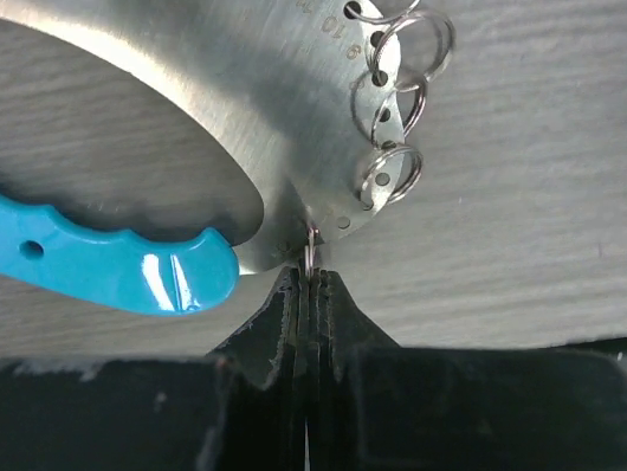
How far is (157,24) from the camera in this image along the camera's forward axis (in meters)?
0.114

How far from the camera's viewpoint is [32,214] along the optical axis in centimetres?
13.1

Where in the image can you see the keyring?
(311,251)

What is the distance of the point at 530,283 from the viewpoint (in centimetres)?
16.9

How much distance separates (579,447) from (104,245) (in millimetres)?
133

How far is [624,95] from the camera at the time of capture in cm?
13.6

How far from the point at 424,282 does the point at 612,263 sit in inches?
2.77

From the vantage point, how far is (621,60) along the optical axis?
0.428 ft

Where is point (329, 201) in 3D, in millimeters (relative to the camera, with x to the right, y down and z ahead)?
(5, -10, 142)

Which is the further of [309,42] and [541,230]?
[541,230]

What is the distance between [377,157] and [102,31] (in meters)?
0.079

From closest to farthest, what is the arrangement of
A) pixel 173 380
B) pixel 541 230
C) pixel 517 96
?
pixel 173 380 → pixel 517 96 → pixel 541 230

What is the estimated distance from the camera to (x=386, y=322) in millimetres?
174

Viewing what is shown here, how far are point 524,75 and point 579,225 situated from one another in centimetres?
5.9

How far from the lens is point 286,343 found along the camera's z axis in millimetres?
87

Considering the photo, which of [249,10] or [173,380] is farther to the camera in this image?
[249,10]

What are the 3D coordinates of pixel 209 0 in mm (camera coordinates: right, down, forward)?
(-25, -57, 112)

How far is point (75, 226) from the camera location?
0.137m
